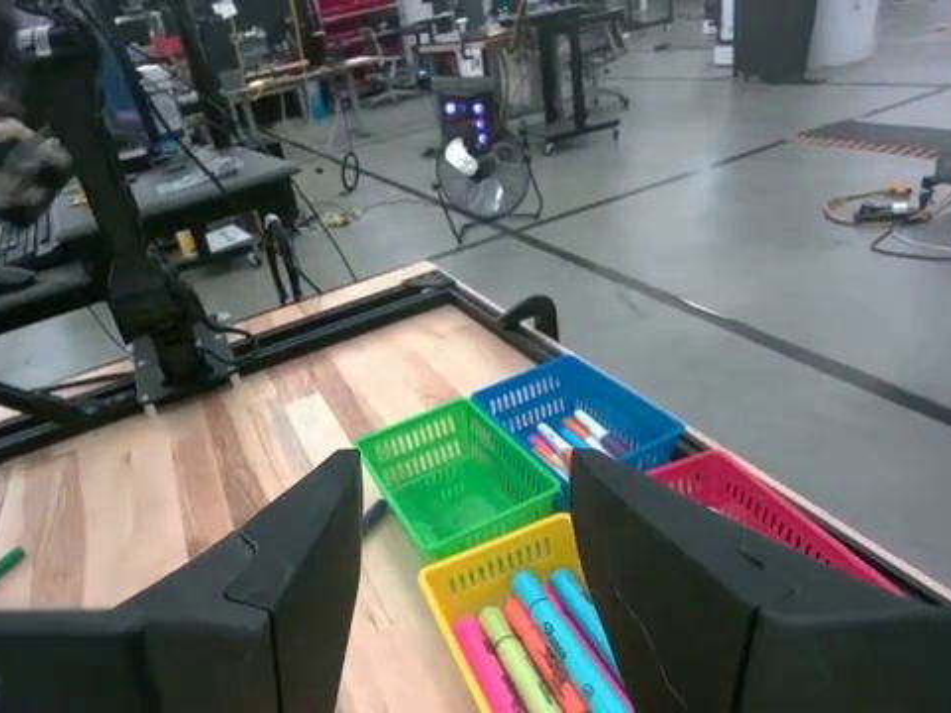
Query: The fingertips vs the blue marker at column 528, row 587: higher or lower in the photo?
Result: higher
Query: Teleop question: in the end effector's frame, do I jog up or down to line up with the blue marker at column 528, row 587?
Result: down
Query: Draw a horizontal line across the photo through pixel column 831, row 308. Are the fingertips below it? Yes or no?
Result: yes
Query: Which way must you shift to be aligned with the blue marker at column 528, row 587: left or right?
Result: right
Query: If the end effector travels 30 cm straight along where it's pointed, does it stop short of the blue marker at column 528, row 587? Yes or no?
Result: no
